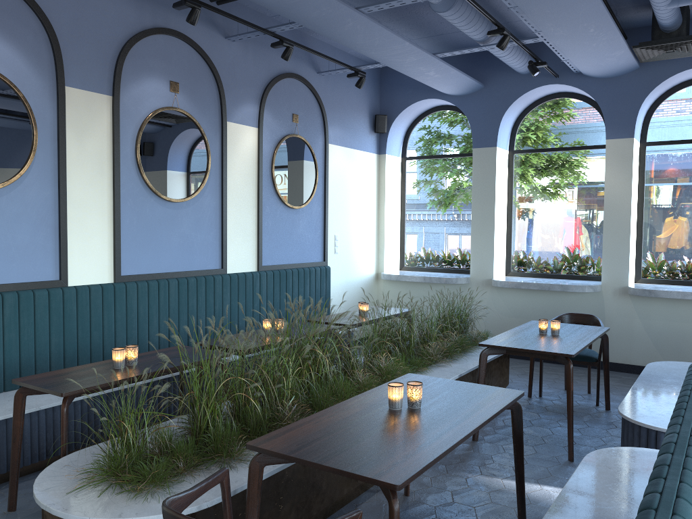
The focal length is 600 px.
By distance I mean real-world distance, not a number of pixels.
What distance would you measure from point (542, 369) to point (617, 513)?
344 centimetres

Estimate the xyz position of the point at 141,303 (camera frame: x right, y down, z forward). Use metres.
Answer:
(-1.75, 0.38, 5.13)

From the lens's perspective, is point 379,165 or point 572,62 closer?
point 572,62

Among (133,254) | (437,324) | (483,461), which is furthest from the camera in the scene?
(437,324)

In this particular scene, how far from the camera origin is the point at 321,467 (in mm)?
2201

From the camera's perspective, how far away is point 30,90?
433 cm

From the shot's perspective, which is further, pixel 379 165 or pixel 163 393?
pixel 379 165

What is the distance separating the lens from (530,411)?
5364 millimetres

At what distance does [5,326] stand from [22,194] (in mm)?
946

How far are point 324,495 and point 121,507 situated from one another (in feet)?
3.93

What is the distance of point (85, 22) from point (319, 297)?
12.8 ft

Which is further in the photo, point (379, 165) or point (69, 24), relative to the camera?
point (379, 165)

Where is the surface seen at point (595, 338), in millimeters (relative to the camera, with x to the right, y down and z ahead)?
(2021, 639, 4863)

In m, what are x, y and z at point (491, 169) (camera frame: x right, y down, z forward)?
(1.87, -1.16, 7.68)

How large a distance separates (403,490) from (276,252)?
11.6 feet

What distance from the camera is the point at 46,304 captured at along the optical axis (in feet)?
14.5

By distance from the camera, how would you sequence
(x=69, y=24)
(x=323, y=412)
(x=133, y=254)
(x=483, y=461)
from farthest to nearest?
(x=133, y=254)
(x=69, y=24)
(x=483, y=461)
(x=323, y=412)

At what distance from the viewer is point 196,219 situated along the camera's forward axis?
18.8 ft

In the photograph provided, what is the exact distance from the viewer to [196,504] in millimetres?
2482

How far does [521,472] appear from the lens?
128 inches

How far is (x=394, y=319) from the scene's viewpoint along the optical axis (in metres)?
4.65

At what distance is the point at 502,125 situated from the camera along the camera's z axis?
7.66 metres

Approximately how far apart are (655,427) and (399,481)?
2295 millimetres
